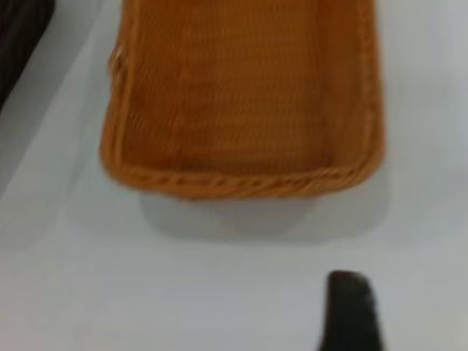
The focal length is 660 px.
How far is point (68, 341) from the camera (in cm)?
47.8
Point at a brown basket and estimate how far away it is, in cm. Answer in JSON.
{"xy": [247, 87], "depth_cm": 55.0}
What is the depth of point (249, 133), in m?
0.530
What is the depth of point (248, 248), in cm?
48.9
